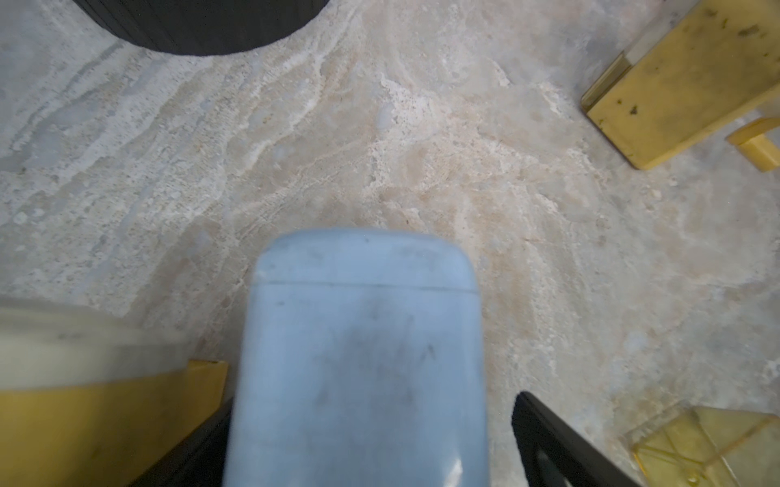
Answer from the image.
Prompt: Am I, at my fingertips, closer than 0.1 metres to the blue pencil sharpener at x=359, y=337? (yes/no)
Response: Yes.

